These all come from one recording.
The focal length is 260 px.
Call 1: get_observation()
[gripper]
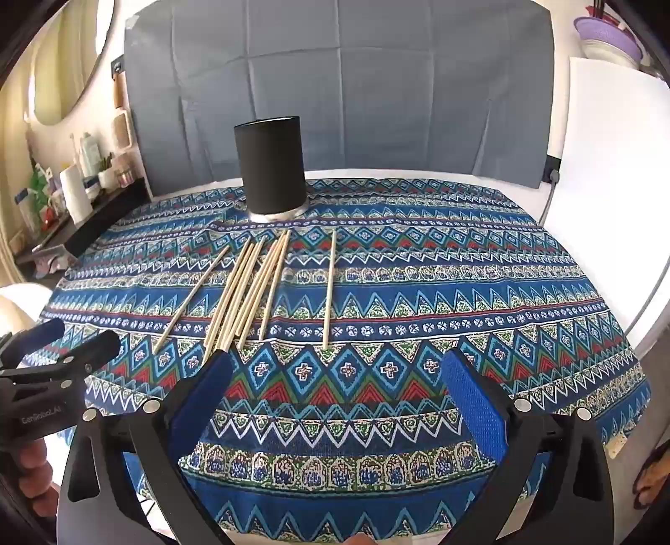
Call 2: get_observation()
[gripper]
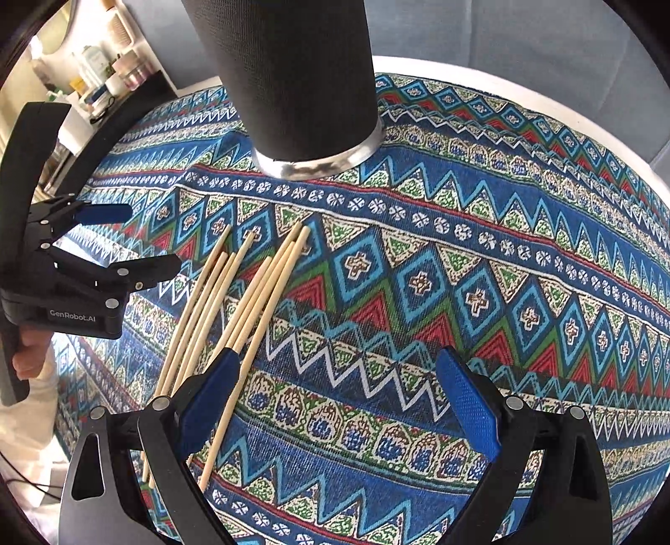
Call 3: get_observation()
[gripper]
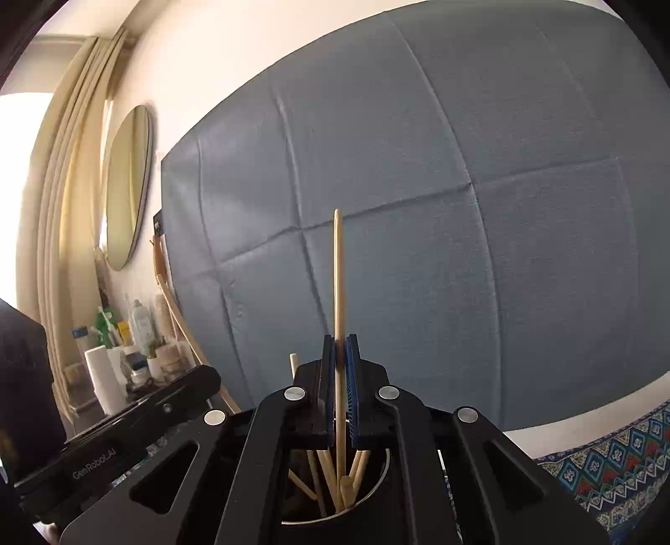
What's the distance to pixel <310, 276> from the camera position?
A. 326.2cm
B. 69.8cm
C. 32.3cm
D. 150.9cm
C. 32.3cm

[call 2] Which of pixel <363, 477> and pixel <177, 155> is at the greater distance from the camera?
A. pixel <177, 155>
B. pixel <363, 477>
A. pixel <177, 155>

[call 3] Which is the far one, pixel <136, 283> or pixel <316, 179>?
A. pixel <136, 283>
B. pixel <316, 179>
A. pixel <136, 283>

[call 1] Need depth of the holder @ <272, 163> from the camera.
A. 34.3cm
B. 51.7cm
A. 34.3cm

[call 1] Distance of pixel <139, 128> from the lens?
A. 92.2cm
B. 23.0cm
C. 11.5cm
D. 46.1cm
D. 46.1cm

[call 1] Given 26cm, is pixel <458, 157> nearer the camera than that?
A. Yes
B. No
B. No

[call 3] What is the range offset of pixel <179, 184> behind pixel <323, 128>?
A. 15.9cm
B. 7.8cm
A. 15.9cm

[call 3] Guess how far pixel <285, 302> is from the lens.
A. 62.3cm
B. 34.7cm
B. 34.7cm

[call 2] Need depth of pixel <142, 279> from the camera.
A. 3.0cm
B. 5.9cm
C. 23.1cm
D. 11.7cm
D. 11.7cm

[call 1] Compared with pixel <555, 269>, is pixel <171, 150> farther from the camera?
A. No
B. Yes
B. Yes

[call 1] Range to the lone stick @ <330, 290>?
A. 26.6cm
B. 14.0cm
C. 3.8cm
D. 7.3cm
A. 26.6cm

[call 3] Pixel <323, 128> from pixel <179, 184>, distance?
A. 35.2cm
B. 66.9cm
A. 35.2cm

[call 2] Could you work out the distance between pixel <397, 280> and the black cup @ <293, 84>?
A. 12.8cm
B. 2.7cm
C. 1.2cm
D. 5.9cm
A. 12.8cm

